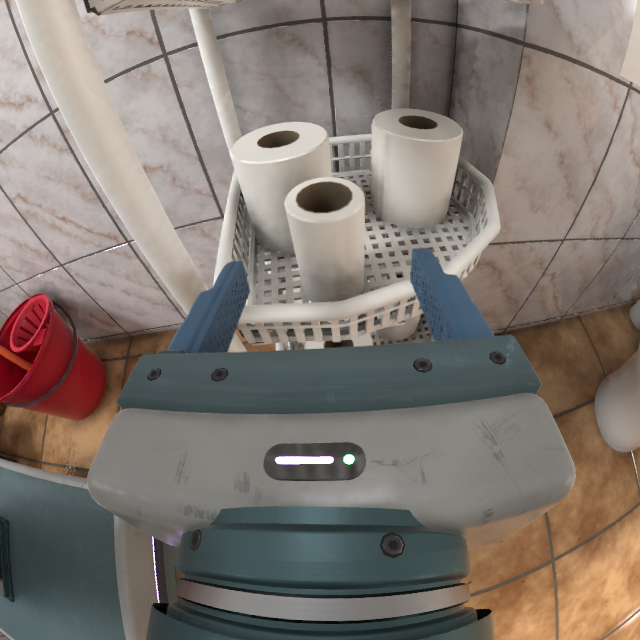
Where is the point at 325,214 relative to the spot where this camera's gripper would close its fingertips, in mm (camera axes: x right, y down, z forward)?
(0, -46, 42)

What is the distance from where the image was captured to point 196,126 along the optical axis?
0.361m

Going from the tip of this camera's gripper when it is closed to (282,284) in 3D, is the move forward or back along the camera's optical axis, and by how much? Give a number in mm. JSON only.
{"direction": "forward", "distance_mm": 149}

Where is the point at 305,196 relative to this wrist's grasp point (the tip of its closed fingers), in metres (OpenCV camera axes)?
(-0.016, -0.071, 0.069)

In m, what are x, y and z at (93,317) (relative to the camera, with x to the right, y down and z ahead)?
(-0.624, -0.007, 0.690)

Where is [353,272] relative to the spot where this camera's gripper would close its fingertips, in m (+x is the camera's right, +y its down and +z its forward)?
(0.024, -0.013, 0.092)

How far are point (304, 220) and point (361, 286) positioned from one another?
4.02 inches

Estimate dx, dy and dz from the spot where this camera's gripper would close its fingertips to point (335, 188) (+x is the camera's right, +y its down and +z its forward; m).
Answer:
(0.008, -0.077, 0.067)

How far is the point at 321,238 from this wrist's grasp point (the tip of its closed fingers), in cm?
6.0

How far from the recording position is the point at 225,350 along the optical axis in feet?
0.420

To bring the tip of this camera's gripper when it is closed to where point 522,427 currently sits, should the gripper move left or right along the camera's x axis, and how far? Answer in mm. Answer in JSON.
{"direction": "right", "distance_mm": 38}

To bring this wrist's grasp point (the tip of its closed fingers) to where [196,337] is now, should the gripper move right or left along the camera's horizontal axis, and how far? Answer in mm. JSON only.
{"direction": "left", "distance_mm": 50}

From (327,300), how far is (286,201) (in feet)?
0.320

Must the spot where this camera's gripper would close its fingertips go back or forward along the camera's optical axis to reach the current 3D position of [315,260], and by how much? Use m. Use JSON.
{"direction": "forward", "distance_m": 0.073}

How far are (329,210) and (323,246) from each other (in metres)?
0.050

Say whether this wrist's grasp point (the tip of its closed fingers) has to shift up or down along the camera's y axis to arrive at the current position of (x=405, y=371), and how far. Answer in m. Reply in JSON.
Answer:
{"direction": "down", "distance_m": 0.039}

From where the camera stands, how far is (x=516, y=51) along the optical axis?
0.183 m

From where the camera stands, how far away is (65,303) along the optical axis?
623 mm

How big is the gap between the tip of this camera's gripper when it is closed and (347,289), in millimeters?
107

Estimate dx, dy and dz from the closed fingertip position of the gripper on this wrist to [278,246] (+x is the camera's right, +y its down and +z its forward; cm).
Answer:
(-4.9, -5.3, 16.6)
